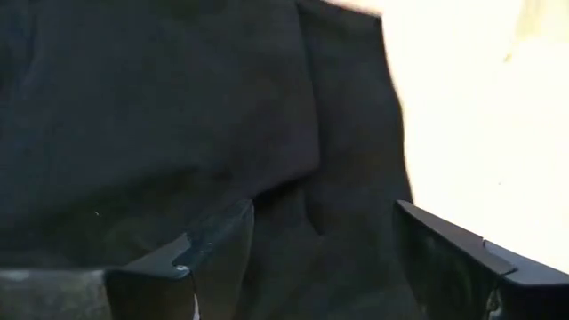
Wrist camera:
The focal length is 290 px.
- Distance of the surface at <64, 221> relative to the surface at <154, 109>? A rough figure will do.
- 80 millimeters
- Report the depth value at the surface at <64, 221>. A rough figure will do.
- 158 millimeters
- Measure the surface at <172, 109> to the surface at <341, 263>, straight line. A rough figure will do.
- 128 millimeters
- Checking: how far is the surface at <268, 301> from the surface at <72, 59>? A rough figure will do.
- 174 millimeters
